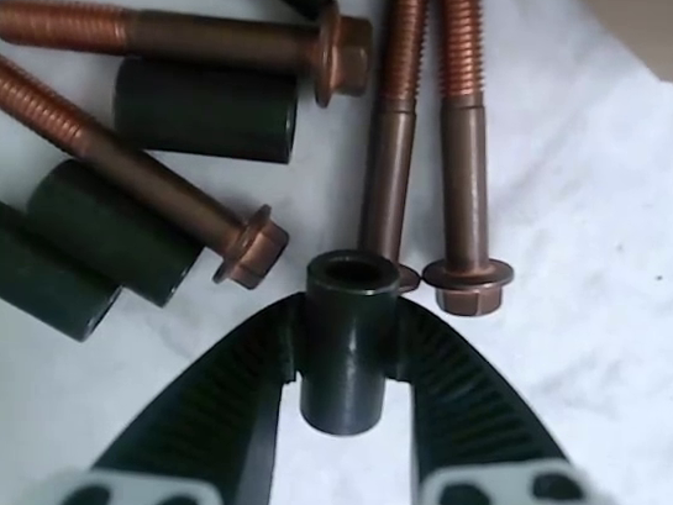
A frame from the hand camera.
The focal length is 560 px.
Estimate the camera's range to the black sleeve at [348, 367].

11.7 cm

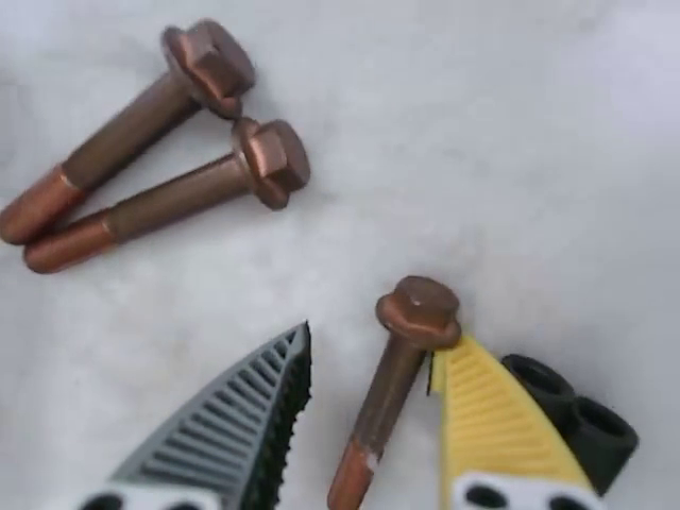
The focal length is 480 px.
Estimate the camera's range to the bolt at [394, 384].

11.9 cm

